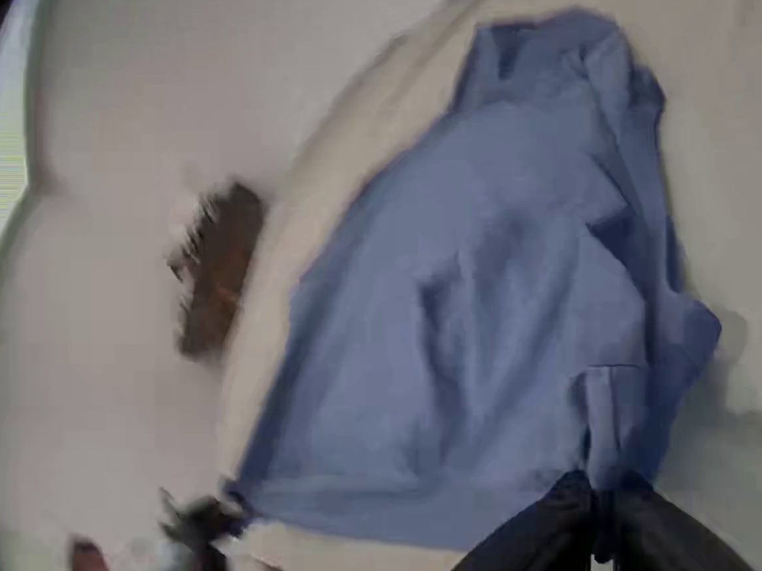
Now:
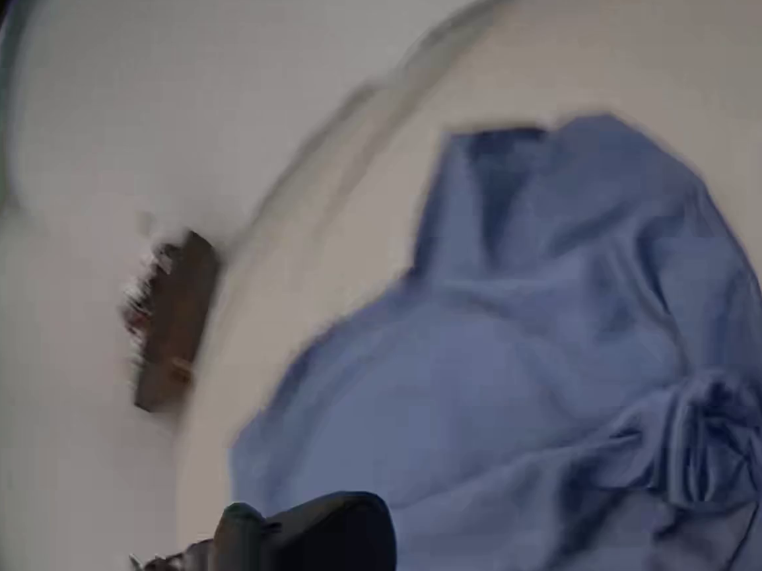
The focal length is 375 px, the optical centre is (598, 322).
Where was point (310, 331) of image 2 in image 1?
[374, 170]
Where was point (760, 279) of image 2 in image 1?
[638, 50]
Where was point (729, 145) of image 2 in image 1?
[637, 8]
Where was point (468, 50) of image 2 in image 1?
out of view
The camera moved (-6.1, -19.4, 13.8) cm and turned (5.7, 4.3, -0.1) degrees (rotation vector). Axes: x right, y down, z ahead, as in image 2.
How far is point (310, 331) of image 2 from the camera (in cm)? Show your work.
Match in image 1: (374, 170)
Lens distortion: too large to triangulate
Depth by eye ≈ 32.9 cm
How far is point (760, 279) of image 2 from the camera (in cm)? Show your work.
Match in image 1: (638, 50)
Lens distortion: too large to triangulate
Depth by eye ≈ 16.4 cm
